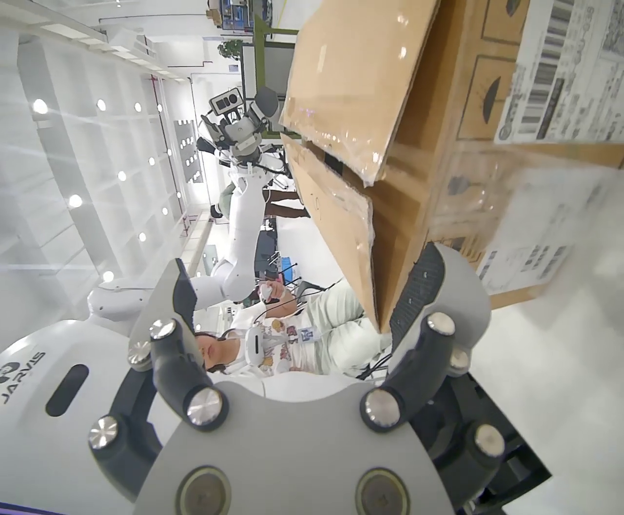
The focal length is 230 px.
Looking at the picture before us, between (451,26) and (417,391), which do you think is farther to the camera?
(451,26)

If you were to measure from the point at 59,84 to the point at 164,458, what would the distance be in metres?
6.143

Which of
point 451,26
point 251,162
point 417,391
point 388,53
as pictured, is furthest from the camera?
point 251,162

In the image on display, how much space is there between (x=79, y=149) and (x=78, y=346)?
5628 millimetres

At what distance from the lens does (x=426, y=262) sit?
9.4cm

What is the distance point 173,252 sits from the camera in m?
6.423

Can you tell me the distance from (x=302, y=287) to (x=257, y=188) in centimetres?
81.9

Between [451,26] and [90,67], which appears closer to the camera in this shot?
[451,26]

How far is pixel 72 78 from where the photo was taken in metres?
3.774

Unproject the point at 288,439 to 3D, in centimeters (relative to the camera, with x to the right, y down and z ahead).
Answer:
(-0.3, 4.4, 5.2)

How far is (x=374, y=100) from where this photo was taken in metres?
0.114

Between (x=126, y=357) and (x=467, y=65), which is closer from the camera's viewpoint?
(x=467, y=65)

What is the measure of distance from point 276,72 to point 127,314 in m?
1.916

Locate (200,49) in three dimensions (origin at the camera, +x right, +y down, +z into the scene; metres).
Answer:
(-2.515, -4.883, 5.399)

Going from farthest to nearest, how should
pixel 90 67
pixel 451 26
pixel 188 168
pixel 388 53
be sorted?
pixel 188 168, pixel 90 67, pixel 388 53, pixel 451 26

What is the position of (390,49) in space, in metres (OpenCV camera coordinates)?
(0.041, -0.093, 0.102)

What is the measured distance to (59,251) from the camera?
3.735 metres

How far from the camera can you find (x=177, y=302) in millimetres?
96

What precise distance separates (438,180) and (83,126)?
616.0 centimetres

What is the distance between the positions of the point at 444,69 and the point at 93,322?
0.615 metres

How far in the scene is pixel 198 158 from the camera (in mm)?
6568

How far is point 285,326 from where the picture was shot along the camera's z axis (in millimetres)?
1062

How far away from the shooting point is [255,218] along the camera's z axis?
609 millimetres
